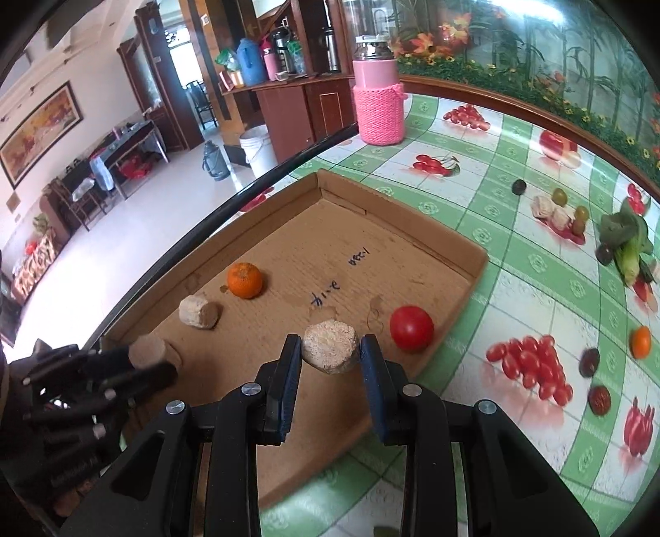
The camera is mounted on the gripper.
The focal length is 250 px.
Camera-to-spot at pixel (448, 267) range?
around 205 mm
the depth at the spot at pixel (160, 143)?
around 2667 mm
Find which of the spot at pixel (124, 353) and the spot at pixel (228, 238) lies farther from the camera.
the spot at pixel (228, 238)
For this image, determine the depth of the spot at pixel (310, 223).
around 267 mm
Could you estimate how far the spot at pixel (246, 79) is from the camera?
around 1230 mm
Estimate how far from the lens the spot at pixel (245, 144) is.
around 1612 mm
